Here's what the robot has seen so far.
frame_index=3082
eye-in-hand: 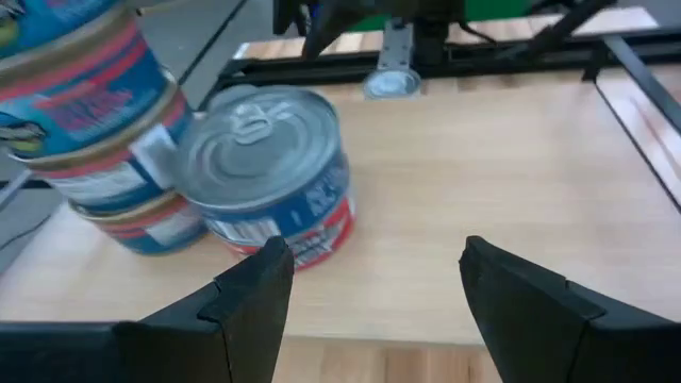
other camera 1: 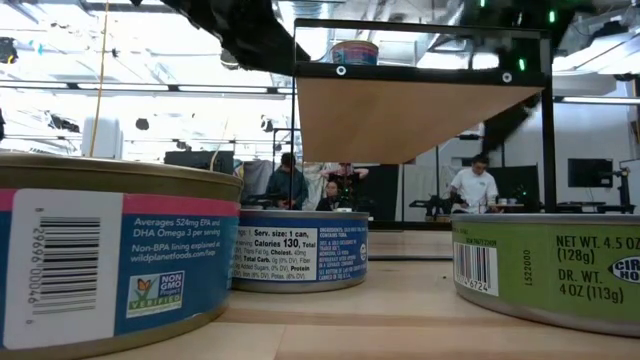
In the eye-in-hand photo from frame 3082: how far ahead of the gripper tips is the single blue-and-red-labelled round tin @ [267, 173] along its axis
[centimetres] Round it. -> 5cm from the fingertips.
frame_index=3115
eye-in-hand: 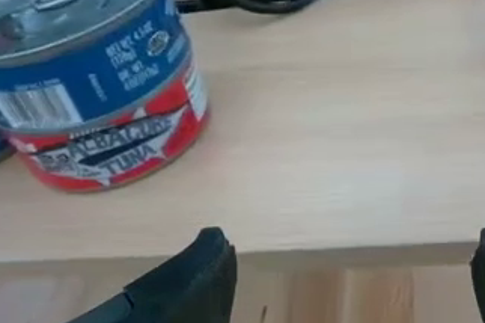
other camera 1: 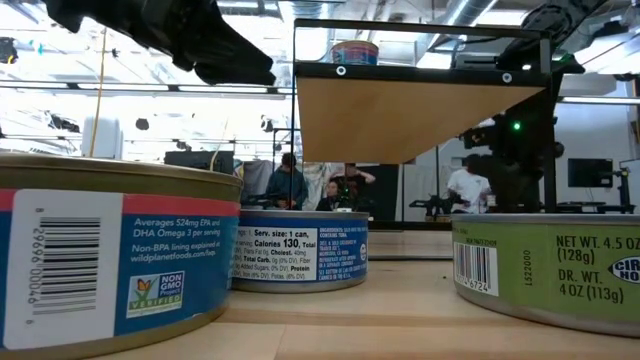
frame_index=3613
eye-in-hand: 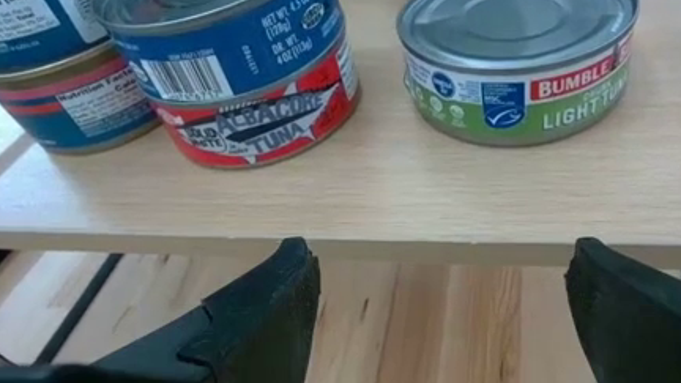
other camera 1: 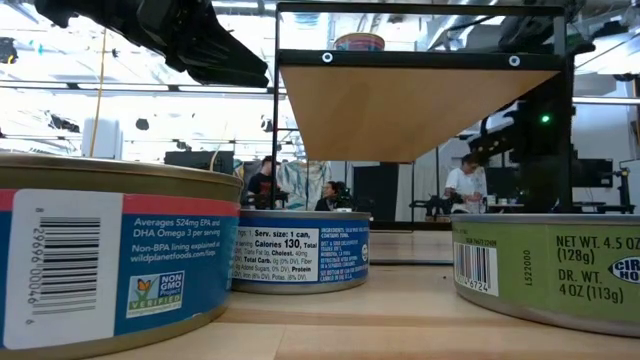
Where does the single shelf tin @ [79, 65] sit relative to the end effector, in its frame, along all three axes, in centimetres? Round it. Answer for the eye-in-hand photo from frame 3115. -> 8cm left, 3cm up and 6cm forward in the gripper frame.
